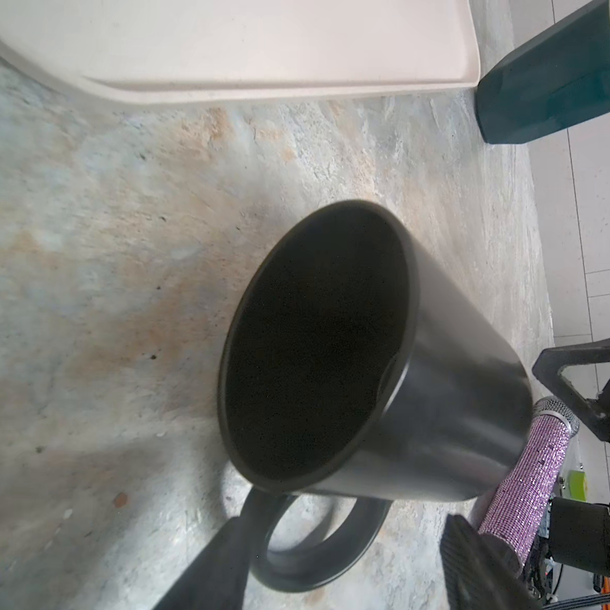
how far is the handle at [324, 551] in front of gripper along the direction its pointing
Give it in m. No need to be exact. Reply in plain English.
Moving straight along its axis, the tool tip reaches the level of the handle at [324, 551] after 0.03 m.

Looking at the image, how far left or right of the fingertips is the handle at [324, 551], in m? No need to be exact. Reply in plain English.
The sideways correction needed to align the end effector with the handle at [324, 551] is 0.01 m left.

